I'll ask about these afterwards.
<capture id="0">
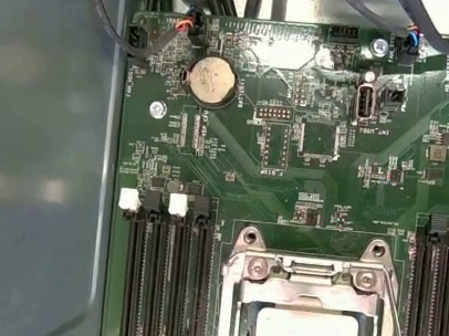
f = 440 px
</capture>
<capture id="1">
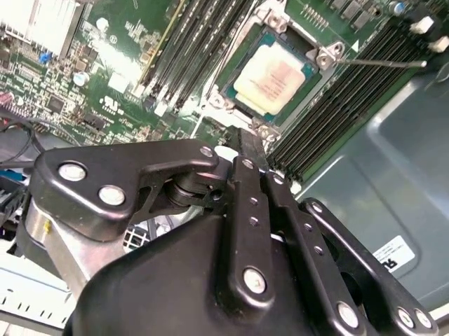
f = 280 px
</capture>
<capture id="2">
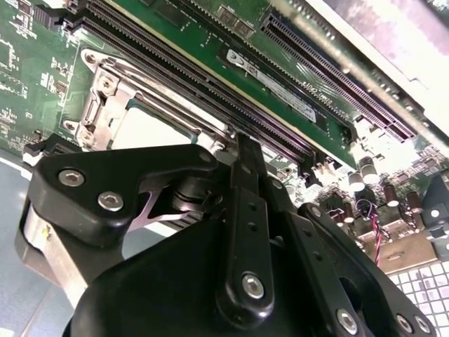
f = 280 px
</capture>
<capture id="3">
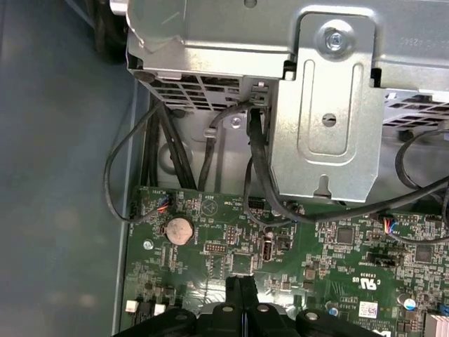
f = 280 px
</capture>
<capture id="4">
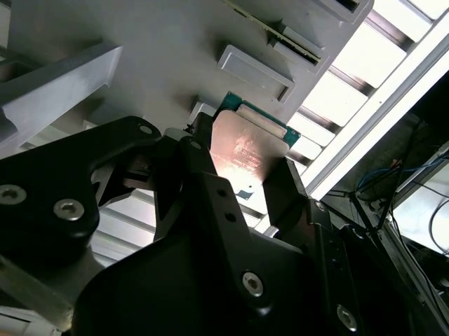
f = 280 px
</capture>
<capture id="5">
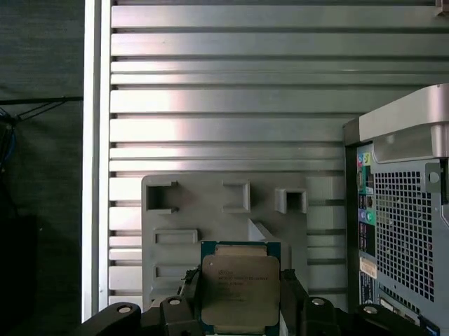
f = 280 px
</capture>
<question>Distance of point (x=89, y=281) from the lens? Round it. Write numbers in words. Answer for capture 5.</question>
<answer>fifteen inches</answer>
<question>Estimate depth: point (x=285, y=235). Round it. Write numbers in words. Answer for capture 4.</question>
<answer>five inches</answer>
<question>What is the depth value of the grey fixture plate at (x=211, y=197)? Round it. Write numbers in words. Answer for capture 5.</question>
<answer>fourteen inches</answer>
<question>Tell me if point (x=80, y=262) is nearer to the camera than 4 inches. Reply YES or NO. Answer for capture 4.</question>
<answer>YES</answer>
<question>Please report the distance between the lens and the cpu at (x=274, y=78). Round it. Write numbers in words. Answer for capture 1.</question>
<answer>eight inches</answer>
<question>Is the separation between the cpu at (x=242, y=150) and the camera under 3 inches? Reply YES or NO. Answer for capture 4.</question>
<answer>NO</answer>
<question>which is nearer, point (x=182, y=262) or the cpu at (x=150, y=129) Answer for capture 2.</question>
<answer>point (x=182, y=262)</answer>
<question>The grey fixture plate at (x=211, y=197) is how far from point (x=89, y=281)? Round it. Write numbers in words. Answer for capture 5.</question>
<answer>eight inches</answer>
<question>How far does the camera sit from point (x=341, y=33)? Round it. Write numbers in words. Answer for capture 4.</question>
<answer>eight inches</answer>
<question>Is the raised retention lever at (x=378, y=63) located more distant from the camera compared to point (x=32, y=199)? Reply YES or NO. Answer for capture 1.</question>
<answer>YES</answer>
